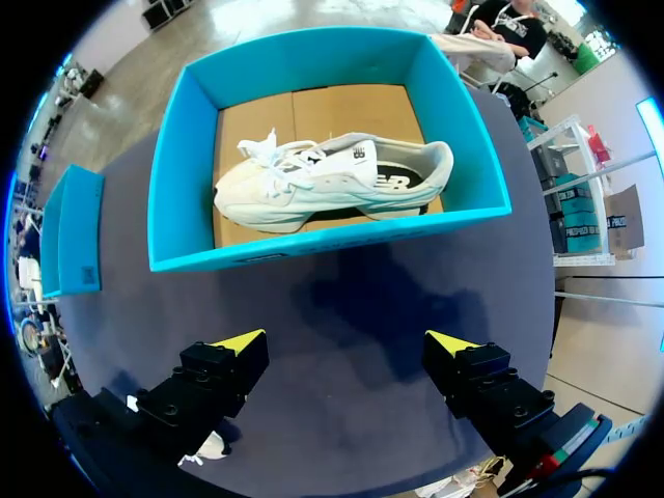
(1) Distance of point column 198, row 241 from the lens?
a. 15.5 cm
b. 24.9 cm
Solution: b. 24.9 cm
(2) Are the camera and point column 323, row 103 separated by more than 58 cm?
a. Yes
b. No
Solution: b. No
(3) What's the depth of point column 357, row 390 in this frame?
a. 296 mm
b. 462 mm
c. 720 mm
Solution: a. 296 mm
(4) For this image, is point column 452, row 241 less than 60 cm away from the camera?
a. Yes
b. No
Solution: a. Yes
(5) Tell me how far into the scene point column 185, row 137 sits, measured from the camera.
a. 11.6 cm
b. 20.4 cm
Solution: b. 20.4 cm
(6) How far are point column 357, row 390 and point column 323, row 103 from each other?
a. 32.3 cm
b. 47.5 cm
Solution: b. 47.5 cm
